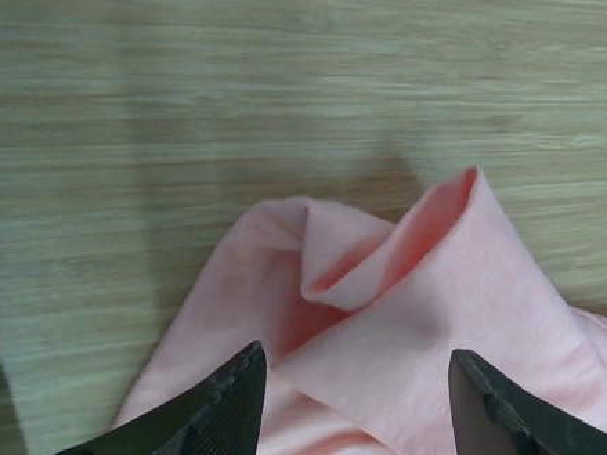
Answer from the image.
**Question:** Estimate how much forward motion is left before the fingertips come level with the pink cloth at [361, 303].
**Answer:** 1.1 centimetres

